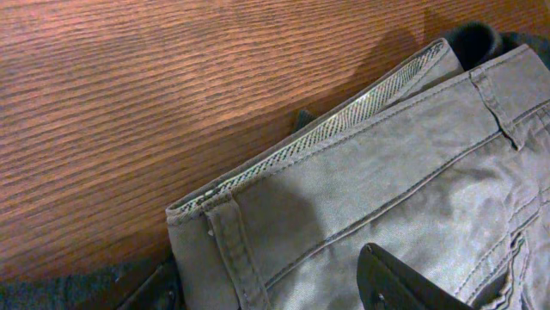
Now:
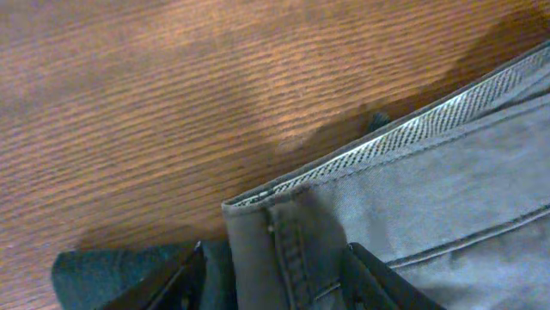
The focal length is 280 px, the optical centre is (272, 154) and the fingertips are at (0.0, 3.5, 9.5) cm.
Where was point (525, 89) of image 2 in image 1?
[407, 90]
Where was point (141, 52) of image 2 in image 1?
[51, 44]
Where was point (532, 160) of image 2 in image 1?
[414, 144]
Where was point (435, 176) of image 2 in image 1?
[355, 160]
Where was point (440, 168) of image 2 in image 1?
[358, 154]
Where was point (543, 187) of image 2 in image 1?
[423, 163]
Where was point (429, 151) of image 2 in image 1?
[348, 140]
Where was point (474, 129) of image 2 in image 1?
[377, 121]
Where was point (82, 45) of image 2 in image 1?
out of view
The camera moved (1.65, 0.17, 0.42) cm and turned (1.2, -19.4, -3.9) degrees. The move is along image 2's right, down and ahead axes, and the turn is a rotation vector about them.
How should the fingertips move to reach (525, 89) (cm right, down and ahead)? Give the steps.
Same point in image 1: (407, 90)
Lens distortion: small
Without the rotation = (407, 90) rotated by (-1.2, 19.4, 3.9) degrees = (558, 95)
Shift in x = 558 − 525 = 33 px
Pixels from centre = 558 − 272 = 286 px
Depth = (focal length × move right − pixels from centre × move ahead) ÷ shift = (280 × 1.65 − 286 × 0.42) ÷ 33 = (462 − 120.12) ÷ 33 = 341.88 ÷ 33 = 10.4 cm
Right of the camera = (x − centre x) × depth ÷ focal length = (525 − 272) × 10.4 ÷ 280 = 9.4 cm
Down from the camera = (y − centre y) × depth ÷ focal length = (89 − 154) × 10.4 ÷ 280 = -2.4 cm
Offset = (right, down, depth) − fingertips = (9.4, -2.4, 10.4) − (0.0, 3.5, 9.5) = (9.4, -5.9, 0.9) cm
Would closing now pinch that exact spot? no
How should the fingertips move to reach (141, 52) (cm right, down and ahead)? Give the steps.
Same point in image 1: (51, 44)
Lens distortion: small
Without the rotation = (51, 44) rotated by (-1.2, 19.4, 3.9) degrees = (183, 59)
Shift in x = 183 − 141 = 42 px
Pixels from centre = 183 − 272 = -89 px
Depth = (focal length × move right − pixels from centre × move ahead) ÷ shift = (280 × 1.65 − (-89) × 0.42) ÷ 42 = (462 − (-37.38)) ÷ 42 = 499.38 ÷ 42 = 11.9 cm
Right of the camera = (x − centre x) × depth ÷ focal length = (141 − 272) × 11.9 ÷ 280 = -5.6 cm
Down from the camera = (y − centre y) × depth ÷ focal length = (52 − 154) × 11.9 ÷ 280 = -4.3 cm
Offset = (right, down, depth) − fingertips = (-5.6, -4.3, 11.9) − (0.0, 3.5, 9.5) = (-5.6, -7.8, 2.4) cm
Would closing now pinch that exact spot? no
